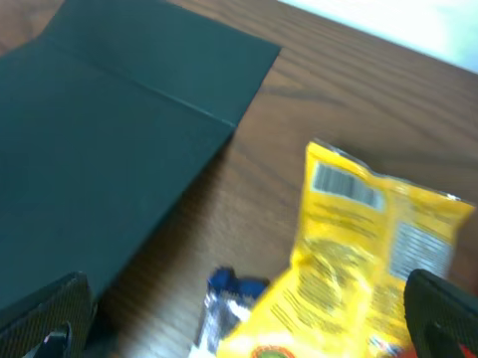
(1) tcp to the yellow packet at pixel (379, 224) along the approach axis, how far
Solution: Approximately 84 millimeters.
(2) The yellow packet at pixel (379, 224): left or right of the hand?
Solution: Right.
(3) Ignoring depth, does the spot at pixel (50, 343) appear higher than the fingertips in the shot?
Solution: No.
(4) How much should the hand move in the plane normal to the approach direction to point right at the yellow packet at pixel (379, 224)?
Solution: Right 77 millimeters; down 29 millimeters.
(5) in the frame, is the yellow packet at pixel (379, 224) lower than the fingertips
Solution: No.
